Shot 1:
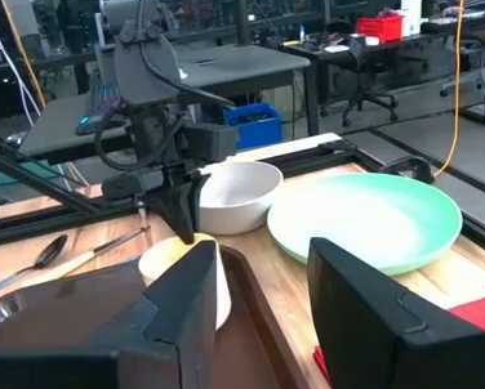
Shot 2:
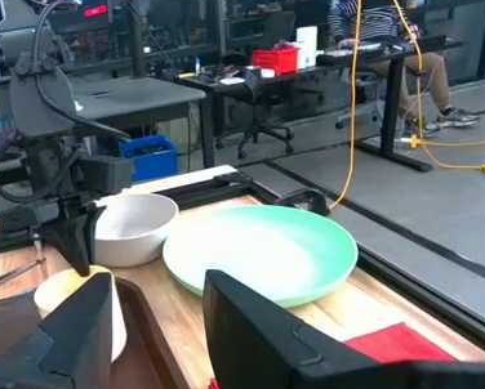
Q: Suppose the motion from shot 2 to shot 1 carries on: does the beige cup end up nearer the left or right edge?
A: right
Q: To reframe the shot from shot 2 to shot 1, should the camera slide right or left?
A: left
